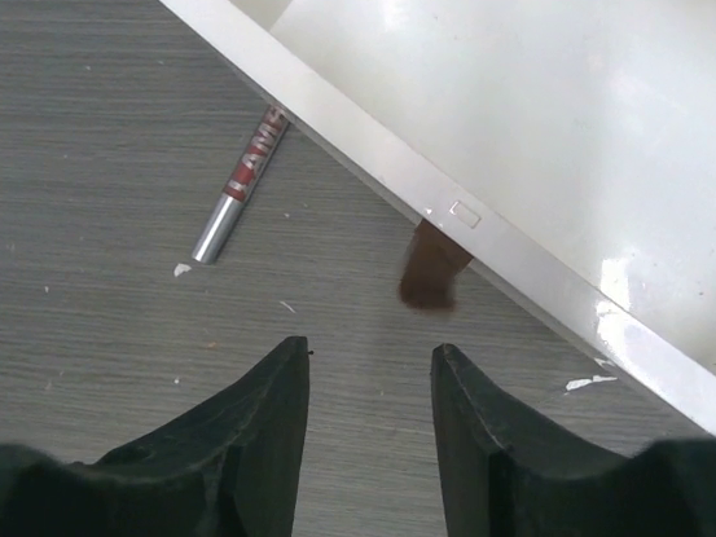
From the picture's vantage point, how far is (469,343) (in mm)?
299

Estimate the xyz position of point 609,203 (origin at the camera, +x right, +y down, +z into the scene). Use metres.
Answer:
(0.097, -0.025, 0.213)

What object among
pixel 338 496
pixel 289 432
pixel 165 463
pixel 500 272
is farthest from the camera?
pixel 338 496

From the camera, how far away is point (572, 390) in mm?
290

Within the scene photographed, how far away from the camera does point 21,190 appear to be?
33.6 cm

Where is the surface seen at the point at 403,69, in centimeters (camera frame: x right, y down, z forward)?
(1.8, -8.0, 22.6)

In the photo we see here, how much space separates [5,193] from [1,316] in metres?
0.072

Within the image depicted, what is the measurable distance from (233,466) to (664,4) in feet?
0.743

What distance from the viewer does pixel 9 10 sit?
0.342 metres

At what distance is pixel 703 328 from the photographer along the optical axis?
0.206m

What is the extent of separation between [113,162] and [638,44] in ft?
0.905

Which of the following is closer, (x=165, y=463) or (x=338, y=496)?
(x=165, y=463)

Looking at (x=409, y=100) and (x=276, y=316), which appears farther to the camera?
(x=276, y=316)

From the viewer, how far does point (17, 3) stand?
34.2 cm

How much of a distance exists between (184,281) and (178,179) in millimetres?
58

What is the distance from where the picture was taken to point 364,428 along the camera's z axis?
0.996ft

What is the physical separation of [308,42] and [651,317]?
0.175 metres

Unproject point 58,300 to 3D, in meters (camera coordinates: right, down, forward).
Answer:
(-0.173, 0.019, 0.330)

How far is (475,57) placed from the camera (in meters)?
0.222

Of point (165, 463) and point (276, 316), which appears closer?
point (165, 463)

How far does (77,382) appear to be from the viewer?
32.6 cm

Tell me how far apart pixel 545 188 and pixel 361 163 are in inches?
3.67

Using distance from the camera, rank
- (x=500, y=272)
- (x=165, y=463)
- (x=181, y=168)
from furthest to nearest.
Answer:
(x=181, y=168) → (x=500, y=272) → (x=165, y=463)
